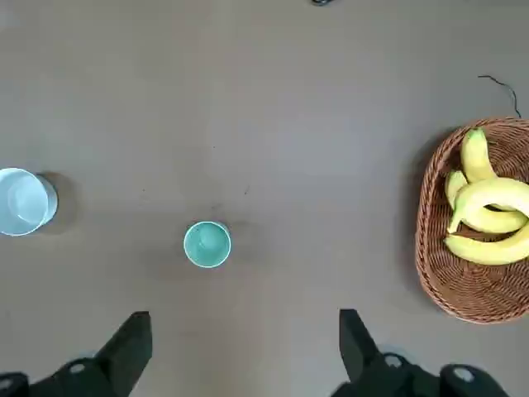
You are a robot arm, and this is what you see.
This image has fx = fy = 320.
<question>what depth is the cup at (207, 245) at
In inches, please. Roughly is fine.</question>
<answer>Around 23 inches</answer>
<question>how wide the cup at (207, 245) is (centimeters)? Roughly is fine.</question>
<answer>Around 8 centimeters</answer>
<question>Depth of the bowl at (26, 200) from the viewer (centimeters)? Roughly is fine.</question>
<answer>Around 59 centimeters</answer>
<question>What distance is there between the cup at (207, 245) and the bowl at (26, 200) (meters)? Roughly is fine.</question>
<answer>Around 0.35 meters</answer>
